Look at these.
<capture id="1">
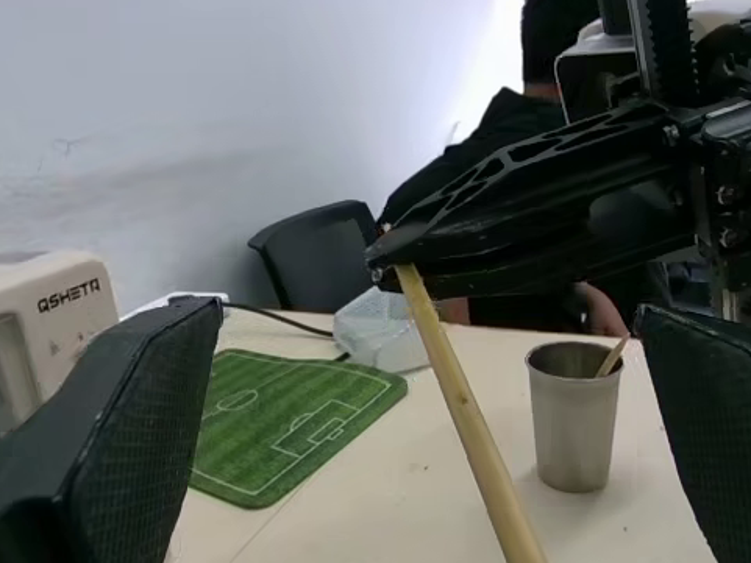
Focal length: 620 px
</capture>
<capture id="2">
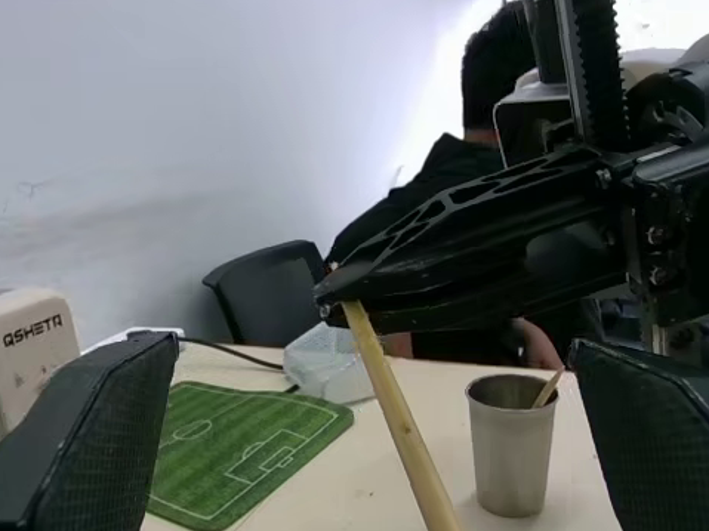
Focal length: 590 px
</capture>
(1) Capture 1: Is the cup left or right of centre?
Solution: right
